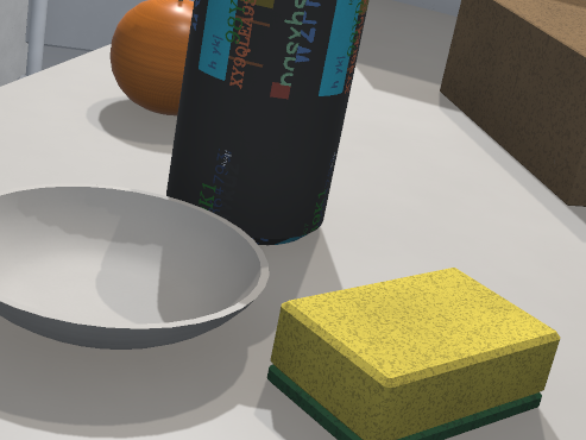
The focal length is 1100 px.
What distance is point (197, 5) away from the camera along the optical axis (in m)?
0.457

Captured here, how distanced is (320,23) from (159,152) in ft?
0.501

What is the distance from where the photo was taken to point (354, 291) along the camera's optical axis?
0.384 meters

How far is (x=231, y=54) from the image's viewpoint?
1.461ft

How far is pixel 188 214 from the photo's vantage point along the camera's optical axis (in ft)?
1.454

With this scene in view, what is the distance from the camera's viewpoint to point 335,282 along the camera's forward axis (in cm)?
46.1

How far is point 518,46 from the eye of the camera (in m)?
0.666

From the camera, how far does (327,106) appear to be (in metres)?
0.461

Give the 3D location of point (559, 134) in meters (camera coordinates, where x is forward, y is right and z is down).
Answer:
(0.614, 0.149, -0.048)

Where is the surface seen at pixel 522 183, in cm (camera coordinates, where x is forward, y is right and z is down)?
(62.3, 13.0, -2.1)

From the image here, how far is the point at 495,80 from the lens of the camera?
27.27 inches

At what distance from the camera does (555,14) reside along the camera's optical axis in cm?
69.1

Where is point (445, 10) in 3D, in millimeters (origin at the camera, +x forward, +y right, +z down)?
(1036, 143, -198)
